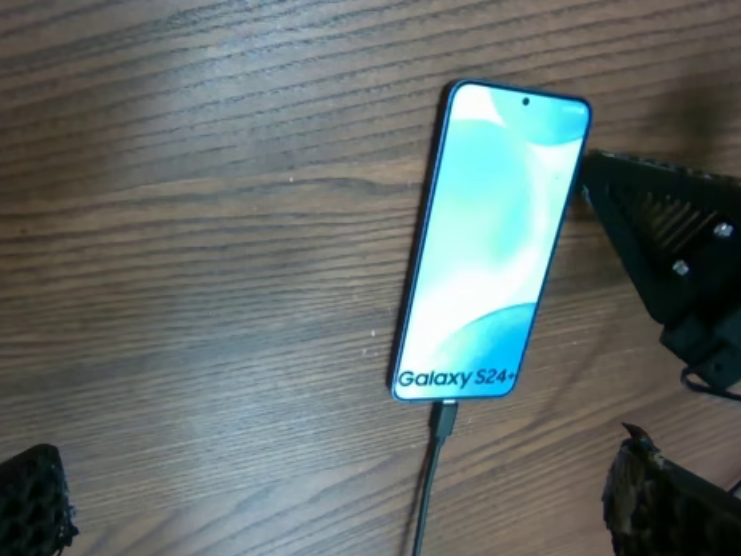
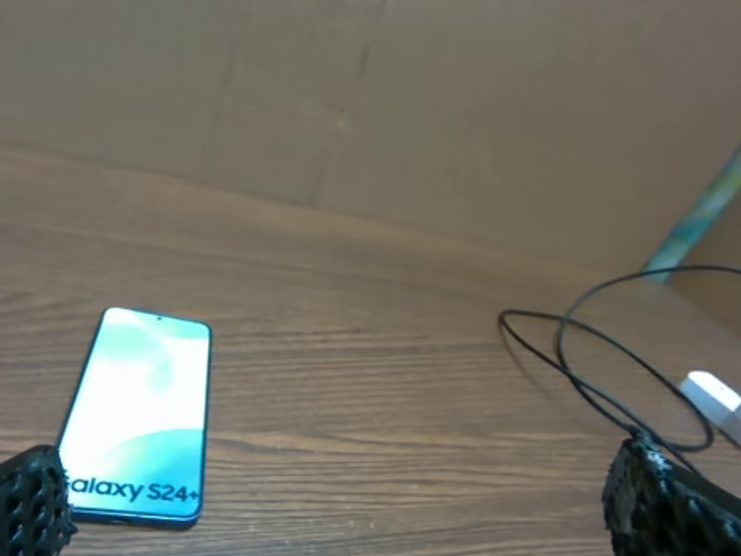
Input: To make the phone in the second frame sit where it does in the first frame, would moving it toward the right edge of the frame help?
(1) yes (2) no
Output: 1
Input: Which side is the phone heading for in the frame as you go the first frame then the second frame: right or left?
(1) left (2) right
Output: 1
